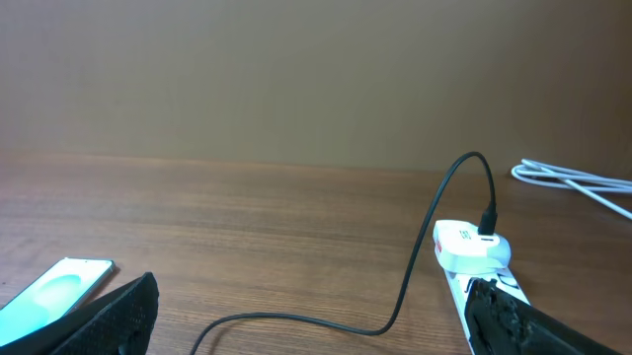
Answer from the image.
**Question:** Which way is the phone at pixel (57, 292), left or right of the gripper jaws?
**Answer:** left

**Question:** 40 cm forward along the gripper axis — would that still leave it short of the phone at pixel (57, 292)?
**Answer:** no

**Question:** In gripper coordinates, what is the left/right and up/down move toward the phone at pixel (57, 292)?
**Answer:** left 26.3 cm, down 17.2 cm

